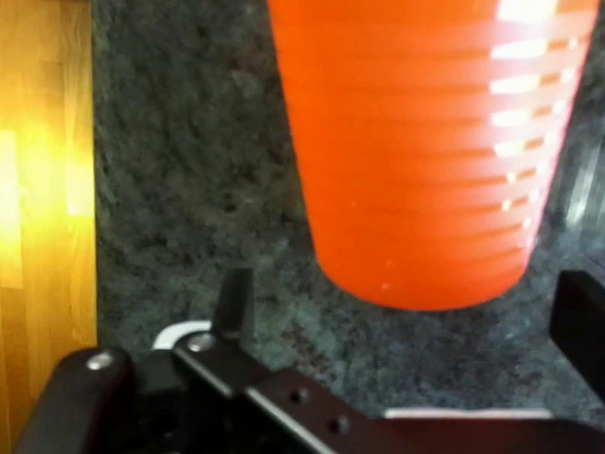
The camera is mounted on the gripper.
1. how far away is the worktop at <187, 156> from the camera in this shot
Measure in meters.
0.182 meters
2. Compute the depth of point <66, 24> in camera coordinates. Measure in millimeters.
1055 millimeters
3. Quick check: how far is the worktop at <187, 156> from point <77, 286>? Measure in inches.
45.1 inches
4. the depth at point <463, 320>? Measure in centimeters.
19.5 centimeters
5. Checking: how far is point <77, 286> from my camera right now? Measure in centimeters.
122.1 centimeters
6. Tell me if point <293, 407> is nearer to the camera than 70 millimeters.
nope
